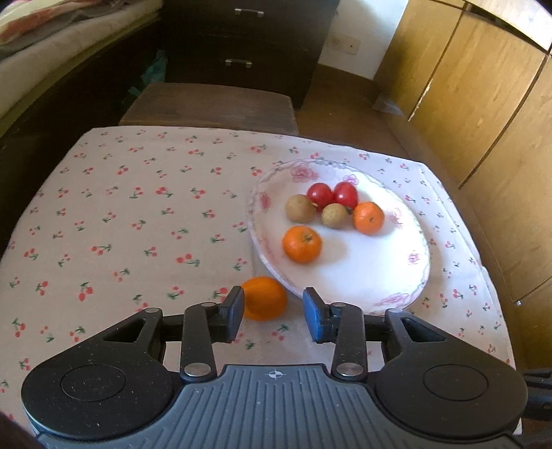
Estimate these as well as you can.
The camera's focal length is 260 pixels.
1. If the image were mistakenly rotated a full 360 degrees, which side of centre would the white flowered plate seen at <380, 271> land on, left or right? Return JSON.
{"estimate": "right"}
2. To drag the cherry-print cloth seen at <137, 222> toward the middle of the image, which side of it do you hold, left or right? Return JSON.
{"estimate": "right"}
